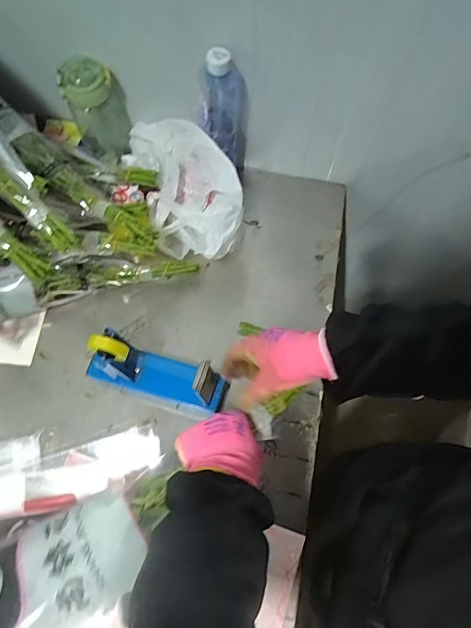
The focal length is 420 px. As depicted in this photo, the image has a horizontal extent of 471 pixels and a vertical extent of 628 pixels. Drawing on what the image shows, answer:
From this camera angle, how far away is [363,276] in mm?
1120

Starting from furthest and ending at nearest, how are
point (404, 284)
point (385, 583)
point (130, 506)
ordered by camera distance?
point (404, 284) → point (130, 506) → point (385, 583)

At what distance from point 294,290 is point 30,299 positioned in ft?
1.428

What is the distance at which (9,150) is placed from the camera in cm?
51.9

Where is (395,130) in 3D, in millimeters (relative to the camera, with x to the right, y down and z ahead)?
(316, -363, 857)

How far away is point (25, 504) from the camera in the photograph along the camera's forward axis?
21.73 inches

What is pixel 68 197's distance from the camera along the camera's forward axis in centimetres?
59.9

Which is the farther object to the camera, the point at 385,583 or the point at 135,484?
the point at 135,484

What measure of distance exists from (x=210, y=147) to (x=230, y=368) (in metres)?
0.357

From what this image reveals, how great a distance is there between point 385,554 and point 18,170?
592mm

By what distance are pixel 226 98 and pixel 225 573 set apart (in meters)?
0.630

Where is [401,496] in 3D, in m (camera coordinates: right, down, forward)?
(0.172, 0.190, 0.433)

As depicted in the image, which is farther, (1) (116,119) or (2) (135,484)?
(1) (116,119)

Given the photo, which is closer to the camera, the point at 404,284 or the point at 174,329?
the point at 174,329

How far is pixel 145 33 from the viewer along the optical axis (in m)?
0.659

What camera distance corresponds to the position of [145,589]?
11.89 inches

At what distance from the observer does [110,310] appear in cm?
68.9

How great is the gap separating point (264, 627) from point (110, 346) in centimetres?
40.4

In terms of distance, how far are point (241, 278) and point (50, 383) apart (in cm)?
35.7

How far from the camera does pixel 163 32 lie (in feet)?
2.139

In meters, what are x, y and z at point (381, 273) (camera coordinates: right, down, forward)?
(0.378, -0.104, 1.106)

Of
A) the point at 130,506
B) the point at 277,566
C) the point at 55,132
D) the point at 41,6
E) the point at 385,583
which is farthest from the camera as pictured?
the point at 55,132

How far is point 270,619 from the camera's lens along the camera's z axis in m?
0.518
